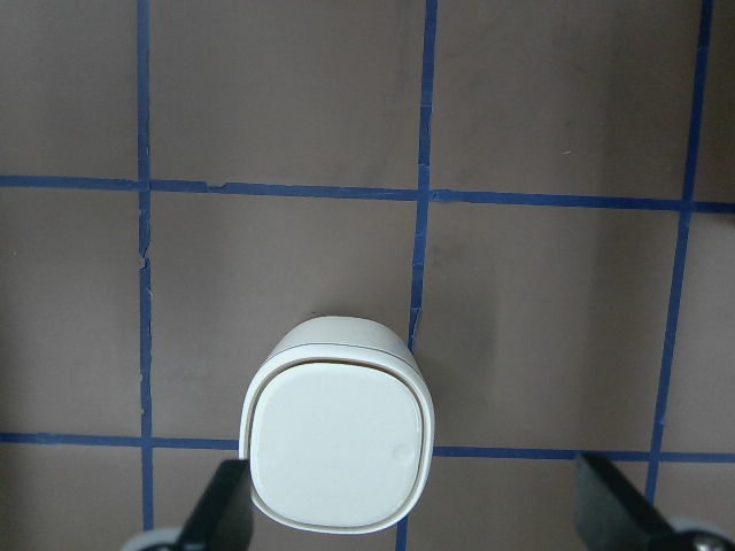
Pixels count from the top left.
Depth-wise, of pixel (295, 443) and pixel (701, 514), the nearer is pixel (295, 443).
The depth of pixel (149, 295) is 47.3 cm.
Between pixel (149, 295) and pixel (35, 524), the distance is 25.5 cm.
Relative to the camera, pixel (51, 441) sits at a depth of 49.1 cm.
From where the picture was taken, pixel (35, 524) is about 50.4 cm away.
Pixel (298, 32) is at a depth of 44.1 cm.
